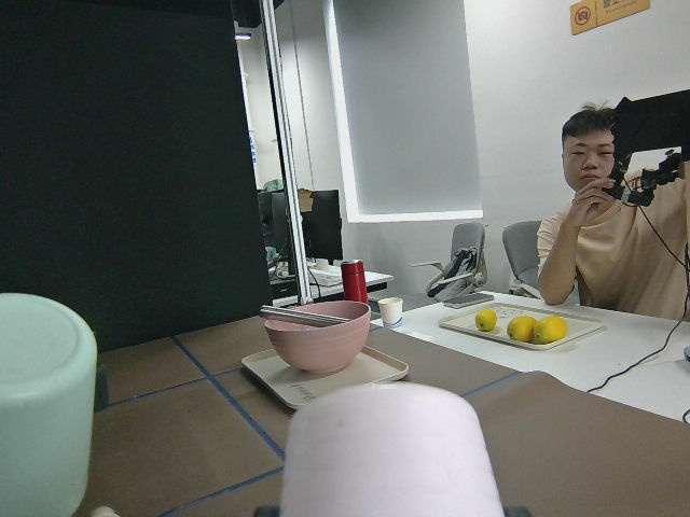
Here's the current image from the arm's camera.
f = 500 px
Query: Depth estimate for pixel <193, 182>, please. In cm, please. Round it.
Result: About 138 cm
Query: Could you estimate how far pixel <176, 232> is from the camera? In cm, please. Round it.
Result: About 136 cm
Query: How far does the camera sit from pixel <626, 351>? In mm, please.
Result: About 1107 mm
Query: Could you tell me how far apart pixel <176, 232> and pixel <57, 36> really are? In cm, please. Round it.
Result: About 55 cm
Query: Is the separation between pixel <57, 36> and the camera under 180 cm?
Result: Yep
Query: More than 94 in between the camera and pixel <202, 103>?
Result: Nope
